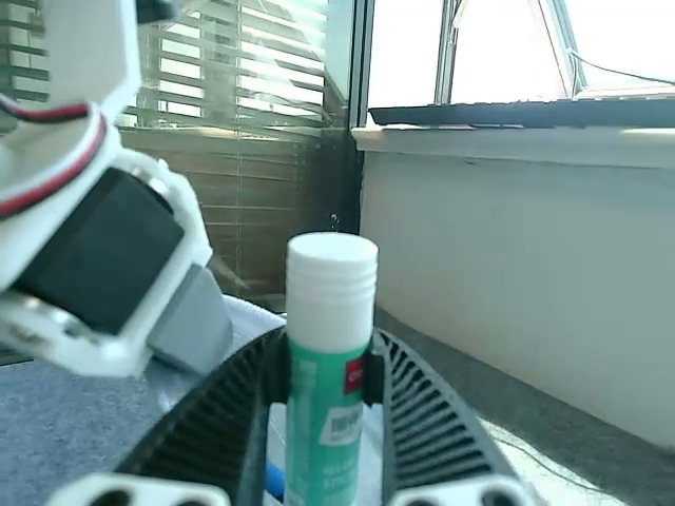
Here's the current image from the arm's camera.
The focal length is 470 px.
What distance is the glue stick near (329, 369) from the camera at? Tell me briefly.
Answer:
Looking through the camera, the glue stick near (329, 369) is about 0.111 meters away.
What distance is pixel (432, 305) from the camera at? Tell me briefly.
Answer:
Looking through the camera, pixel (432, 305) is about 0.637 meters away.
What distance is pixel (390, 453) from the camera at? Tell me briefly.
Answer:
Looking through the camera, pixel (390, 453) is about 0.086 meters away.
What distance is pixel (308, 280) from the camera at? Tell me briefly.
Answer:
Looking through the camera, pixel (308, 280) is about 0.105 meters away.
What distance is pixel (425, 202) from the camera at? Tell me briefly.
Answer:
Looking through the camera, pixel (425, 202) is about 0.638 meters away.
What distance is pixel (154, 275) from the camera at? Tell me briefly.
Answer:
Looking through the camera, pixel (154, 275) is about 0.128 meters away.
